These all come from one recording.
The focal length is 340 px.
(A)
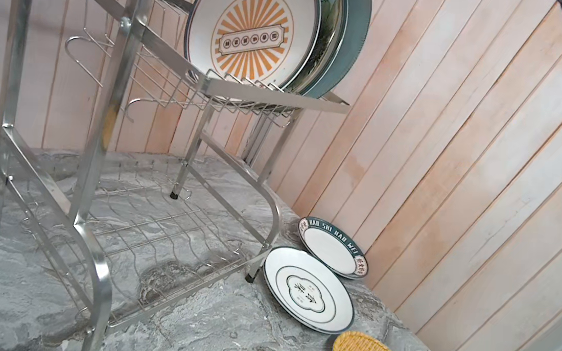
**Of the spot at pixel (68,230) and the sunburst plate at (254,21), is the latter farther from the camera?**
Yes

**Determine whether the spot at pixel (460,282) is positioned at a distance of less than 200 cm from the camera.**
Yes

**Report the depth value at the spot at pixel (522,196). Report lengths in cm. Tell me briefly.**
About 70.5 cm.

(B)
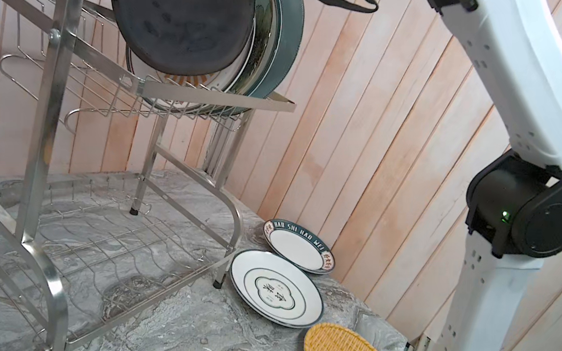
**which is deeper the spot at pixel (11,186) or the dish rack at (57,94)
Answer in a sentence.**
The farther one is the spot at pixel (11,186).

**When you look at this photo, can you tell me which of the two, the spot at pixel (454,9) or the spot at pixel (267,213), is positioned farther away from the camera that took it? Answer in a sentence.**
The spot at pixel (267,213) is the more distant one.

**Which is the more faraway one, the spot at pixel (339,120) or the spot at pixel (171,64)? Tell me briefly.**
the spot at pixel (339,120)

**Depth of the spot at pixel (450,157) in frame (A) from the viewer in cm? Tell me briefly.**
About 78.1 cm from the camera.

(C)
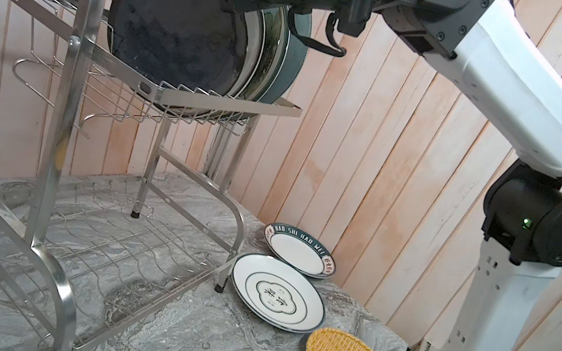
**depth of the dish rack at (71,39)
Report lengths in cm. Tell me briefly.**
25.6 cm, roughly.

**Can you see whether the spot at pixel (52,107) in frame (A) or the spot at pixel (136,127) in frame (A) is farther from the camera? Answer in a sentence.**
The spot at pixel (136,127) in frame (A) lies farther out.

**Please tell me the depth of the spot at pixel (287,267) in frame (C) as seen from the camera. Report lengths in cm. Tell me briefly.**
Depth: 74.2 cm.

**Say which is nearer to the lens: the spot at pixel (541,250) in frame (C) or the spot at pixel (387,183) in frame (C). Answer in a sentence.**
The spot at pixel (541,250) in frame (C) is closer.

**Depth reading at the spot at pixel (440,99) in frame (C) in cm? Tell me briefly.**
Approximately 78.6 cm.

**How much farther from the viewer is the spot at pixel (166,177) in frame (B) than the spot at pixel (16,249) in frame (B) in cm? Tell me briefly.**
Looks like 58.2 cm.

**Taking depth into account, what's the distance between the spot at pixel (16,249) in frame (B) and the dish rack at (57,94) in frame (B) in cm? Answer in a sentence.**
The distance is about 14.3 cm.

